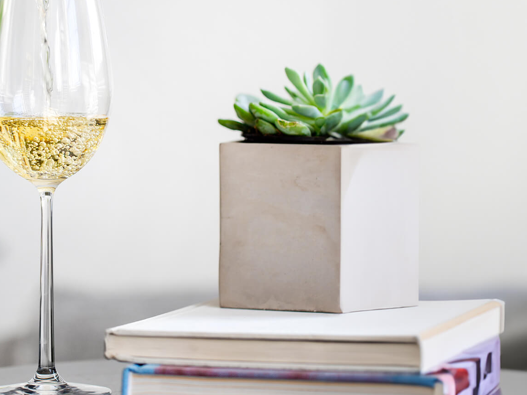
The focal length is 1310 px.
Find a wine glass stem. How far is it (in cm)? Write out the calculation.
Position in the image: (46, 294)
Edges: (46, 187), (46, 381)
Apparent size = 381 - 187 = 194 px
Real size ≈ 11.1 cm
Depth = focal length · real size / apparent size = 1310 · 11.1 / 194 = 75.0 cm
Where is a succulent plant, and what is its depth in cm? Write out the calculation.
Position in the image: (319, 110)
Edges: (221, 119), (407, 114)
Apparent size = √((407 - 221)² + (119 - 114)²) = 186 px
Real size ≈ 11.0 cm
Depth = focal length · real size / apparent size = 1310 · 11.0 / 186 = 77.5 cm
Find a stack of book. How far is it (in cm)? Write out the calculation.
Position in the image: (313, 356)
Edges: (109, 356), (499, 352)
Apparent size = √((499 - 109)² + (356 - 352)²) = 390 px
Real size ≈ 19.2 cm
Depth = focal length · real size / apparent size = 1310 · 19.2 / 390 = 64.5 cm
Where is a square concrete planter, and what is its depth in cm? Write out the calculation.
Position in the image: (319, 226)
Edges: (221, 227), (416, 224)
Apparent size = √((416 - 221)² + (227 - 224)²) = 195 px
Real size ≈ 10.9 cm
Depth = focal length · real size / apparent size = 1310 · 10.9 / 195 = 73.2 cm
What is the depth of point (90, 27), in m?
0.761
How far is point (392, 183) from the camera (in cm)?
74.4
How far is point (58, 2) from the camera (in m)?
0.754
